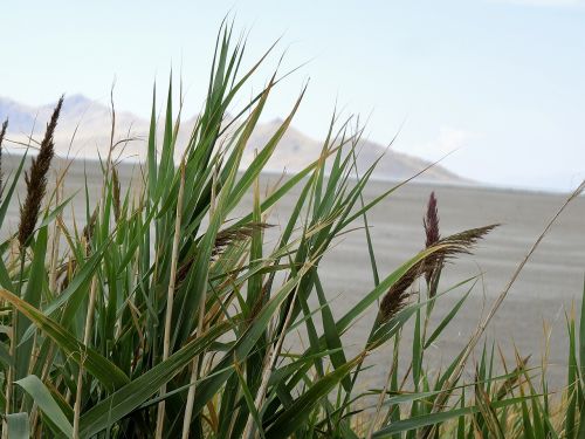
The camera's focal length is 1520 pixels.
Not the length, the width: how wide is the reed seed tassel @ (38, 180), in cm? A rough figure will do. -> 4cm or so.
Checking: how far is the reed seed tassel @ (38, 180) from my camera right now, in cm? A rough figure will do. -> Close to 243cm.
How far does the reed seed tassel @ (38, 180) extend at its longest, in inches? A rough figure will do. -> Approximately 10in.
